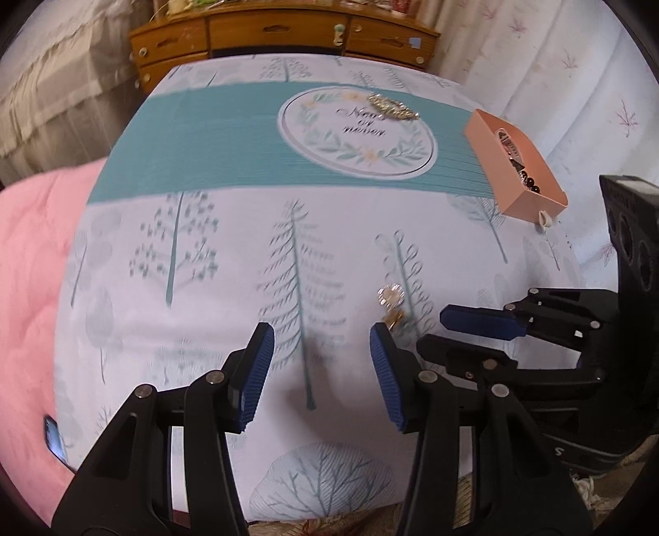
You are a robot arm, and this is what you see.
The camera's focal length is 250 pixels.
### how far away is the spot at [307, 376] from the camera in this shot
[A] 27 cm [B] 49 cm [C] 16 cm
[C] 16 cm

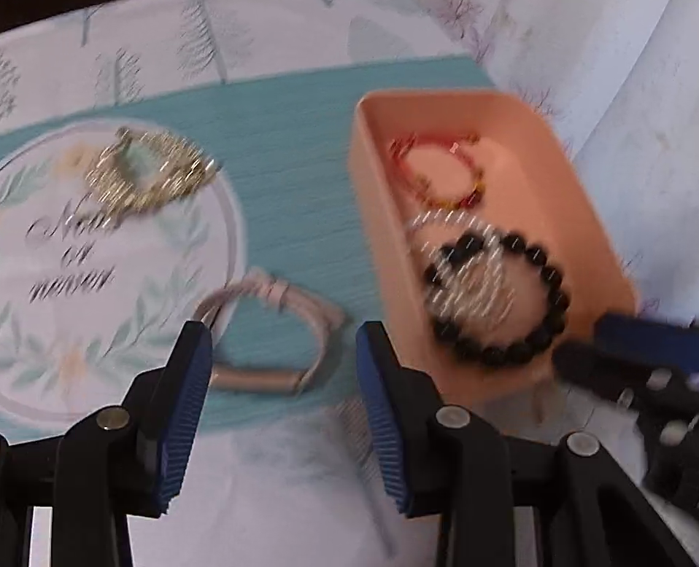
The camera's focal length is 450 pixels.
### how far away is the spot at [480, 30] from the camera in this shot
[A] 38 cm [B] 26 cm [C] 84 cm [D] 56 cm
[D] 56 cm

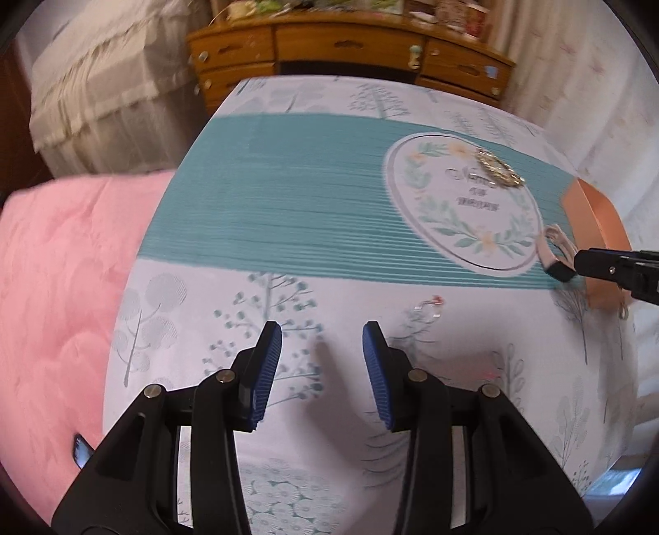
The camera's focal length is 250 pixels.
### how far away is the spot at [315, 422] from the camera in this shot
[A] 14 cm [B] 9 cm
[A] 14 cm

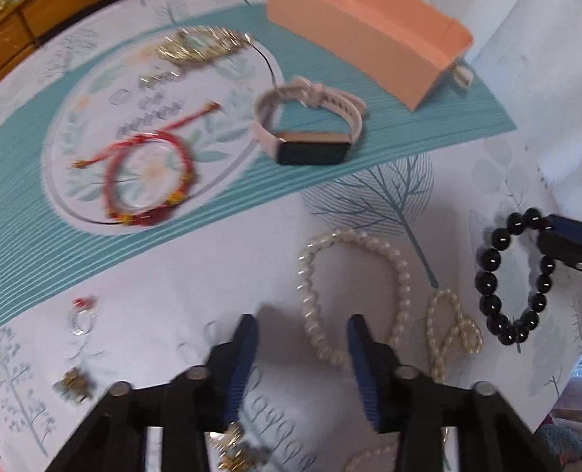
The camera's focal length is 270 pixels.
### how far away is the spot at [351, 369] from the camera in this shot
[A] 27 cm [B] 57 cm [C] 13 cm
[C] 13 cm

